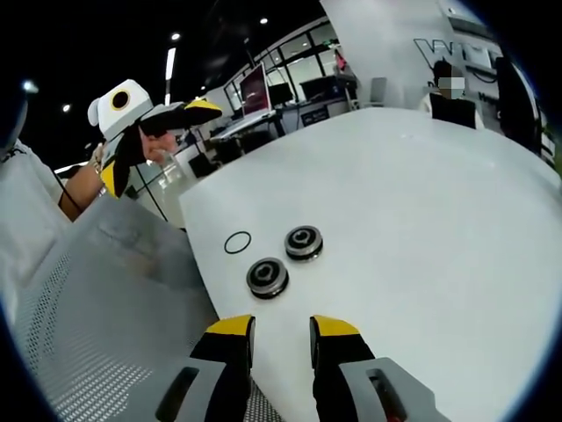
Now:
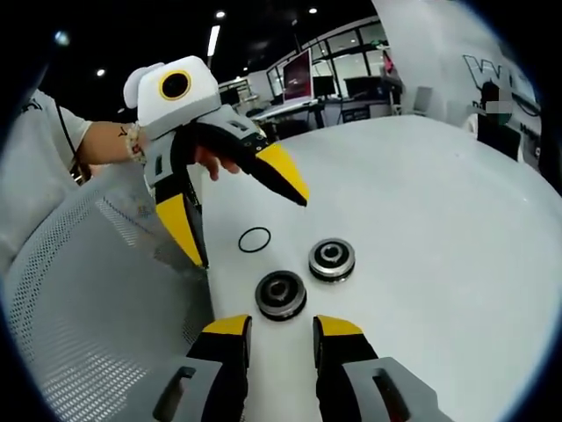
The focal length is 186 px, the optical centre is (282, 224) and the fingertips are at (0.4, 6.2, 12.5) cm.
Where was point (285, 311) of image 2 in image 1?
[273, 287]
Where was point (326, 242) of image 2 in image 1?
[296, 229]
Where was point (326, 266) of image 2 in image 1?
[298, 247]
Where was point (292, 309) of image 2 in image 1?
[278, 285]
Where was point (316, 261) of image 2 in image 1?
[290, 245]
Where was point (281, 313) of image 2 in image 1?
[270, 290]
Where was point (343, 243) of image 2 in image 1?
[311, 228]
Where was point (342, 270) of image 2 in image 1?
[312, 248]
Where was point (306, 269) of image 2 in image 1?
[283, 253]
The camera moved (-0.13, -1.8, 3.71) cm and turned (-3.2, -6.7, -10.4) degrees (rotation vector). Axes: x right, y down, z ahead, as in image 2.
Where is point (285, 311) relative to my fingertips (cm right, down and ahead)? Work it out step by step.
In image 1: (273, 287)
Lens distortion: too large to triangulate
Depth by eye ≈ 13.2 cm
Right of the camera ≈ 0.2 cm
Down from the camera ≈ 6.7 cm
From the fingertips = (right, down, depth) - fingertips = (0.2, 6.7, 13.2) - (0.4, 6.2, 12.5) = (-0.2, 0.5, 0.7) cm
Between the fingers? maybe
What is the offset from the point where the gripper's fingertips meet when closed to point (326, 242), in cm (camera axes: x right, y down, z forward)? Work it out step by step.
In image 1: (296, 229)
Lens distortion: small
Without the rotation = (296, 229) rotated by (3.2, 6.7, 10.4) degrees = (318, 223)
Parallax in y = 223 - 242 = -19 px
Pixels from centre = 223 - 224 = -1 px
Depth = (focal length × move down - pixels from centre × move ahead) / parallax = (186 × (-1.8) - (-1) × 3.71) / (-19) = (-334.8 - (-3.71)) / (-19) = -331.09 / (-19) = 17.4 cm
Right of the camera = (x - centre x) × depth / focal length = (326 - 282) × 17.4 / 186 = 4.1 cm
Down from the camera = (y - centre y) × depth / focal length = (242 - 224) × 17.4 / 186 = 1.7 cm
From the fingertips = (right, down, depth) - fingertips = (4.1, 1.7, 17.4) - (0.4, 6.2, 12.5) = (3.7, -4.5, 4.9) cm
Between the fingers? no
